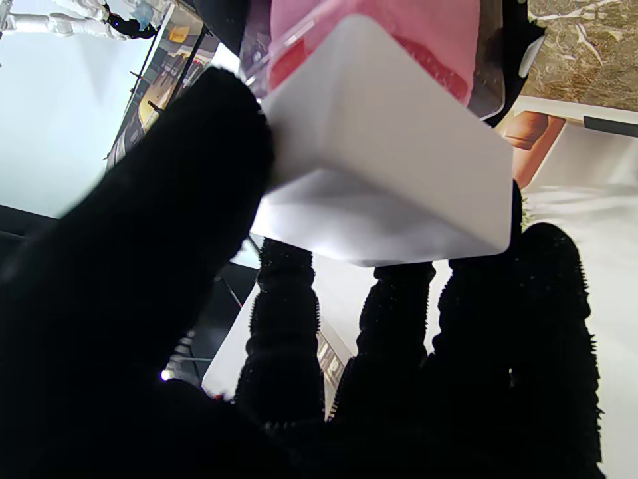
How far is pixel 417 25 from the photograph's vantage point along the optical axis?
88mm

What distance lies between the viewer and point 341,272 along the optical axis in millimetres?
900

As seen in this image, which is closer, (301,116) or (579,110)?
(301,116)

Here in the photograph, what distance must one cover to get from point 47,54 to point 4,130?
0.775 metres

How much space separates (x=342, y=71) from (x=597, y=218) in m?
0.625

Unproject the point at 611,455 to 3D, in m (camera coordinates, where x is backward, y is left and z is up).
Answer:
(-0.431, -0.380, -0.281)

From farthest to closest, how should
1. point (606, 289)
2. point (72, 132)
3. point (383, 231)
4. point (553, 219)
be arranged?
1. point (72, 132)
2. point (553, 219)
3. point (606, 289)
4. point (383, 231)

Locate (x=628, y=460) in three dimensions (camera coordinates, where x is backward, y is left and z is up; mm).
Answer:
(-417, -390, -279)

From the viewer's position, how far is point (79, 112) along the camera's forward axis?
3238 mm

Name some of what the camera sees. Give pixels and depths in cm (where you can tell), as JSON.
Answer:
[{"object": "cap", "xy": [385, 159], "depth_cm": 7.6}, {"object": "pink bottle", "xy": [388, 22]}]

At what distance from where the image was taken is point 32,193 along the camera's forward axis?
142.75 inches

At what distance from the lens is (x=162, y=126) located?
0.070m

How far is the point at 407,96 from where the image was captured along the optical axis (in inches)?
3.14

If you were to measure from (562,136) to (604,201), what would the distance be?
0.142 meters

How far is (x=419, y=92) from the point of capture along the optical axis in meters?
0.082

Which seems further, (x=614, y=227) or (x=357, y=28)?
(x=614, y=227)

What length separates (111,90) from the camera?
10.406ft

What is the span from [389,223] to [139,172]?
0.056 meters
